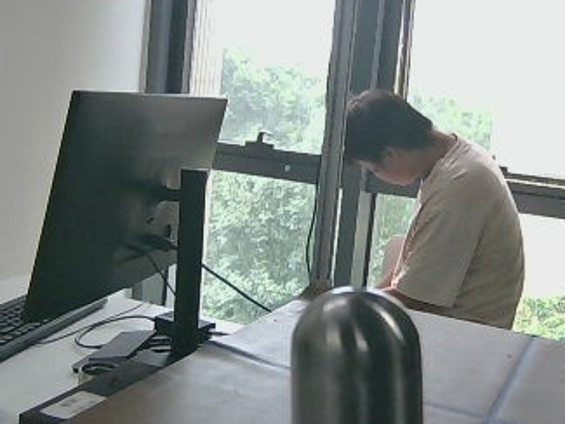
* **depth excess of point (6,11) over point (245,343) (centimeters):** 120
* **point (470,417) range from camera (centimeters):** 98
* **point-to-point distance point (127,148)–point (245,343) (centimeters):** 33
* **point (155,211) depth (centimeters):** 133
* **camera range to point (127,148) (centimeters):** 119
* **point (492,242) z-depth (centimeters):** 204
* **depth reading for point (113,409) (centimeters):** 93
